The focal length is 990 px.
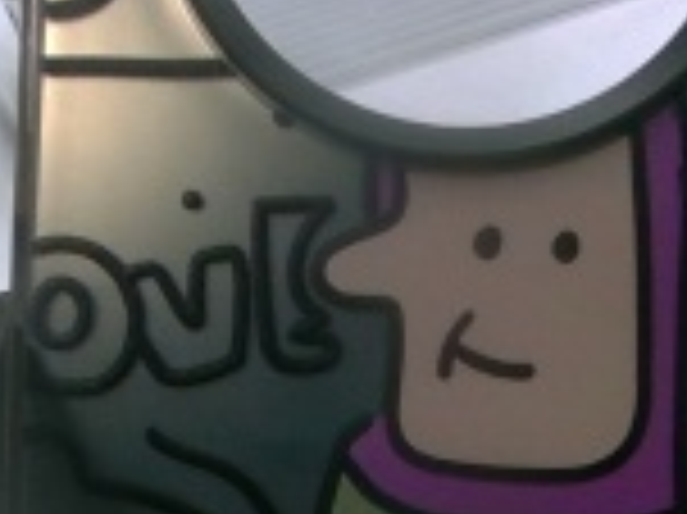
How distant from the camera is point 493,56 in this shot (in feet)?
1.13

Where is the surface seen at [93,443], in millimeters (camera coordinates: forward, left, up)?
(81, 21, -15)

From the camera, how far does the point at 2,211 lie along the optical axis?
30.6 cm

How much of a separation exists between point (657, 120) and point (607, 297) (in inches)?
0.57

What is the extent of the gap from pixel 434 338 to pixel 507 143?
0.054ft

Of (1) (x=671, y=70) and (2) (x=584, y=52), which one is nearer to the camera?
(1) (x=671, y=70)

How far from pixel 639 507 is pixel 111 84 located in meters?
0.05

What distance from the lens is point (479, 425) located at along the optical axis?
0.08 meters

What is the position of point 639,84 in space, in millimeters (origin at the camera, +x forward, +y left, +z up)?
(78, -23, 14)

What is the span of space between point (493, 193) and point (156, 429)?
0.109 feet

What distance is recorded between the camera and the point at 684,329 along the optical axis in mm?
77

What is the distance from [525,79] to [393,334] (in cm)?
26.7

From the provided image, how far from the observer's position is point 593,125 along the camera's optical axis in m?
0.08

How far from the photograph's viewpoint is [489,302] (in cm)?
7.8

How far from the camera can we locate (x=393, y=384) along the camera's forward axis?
0.258ft

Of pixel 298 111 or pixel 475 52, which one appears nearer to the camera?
pixel 298 111

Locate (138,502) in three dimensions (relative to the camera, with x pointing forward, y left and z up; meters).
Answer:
(0.081, 0.017, -0.020)

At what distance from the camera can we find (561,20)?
1.184 feet

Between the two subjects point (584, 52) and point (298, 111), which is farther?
point (584, 52)

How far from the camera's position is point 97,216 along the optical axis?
8.1cm

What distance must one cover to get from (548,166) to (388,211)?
13 mm
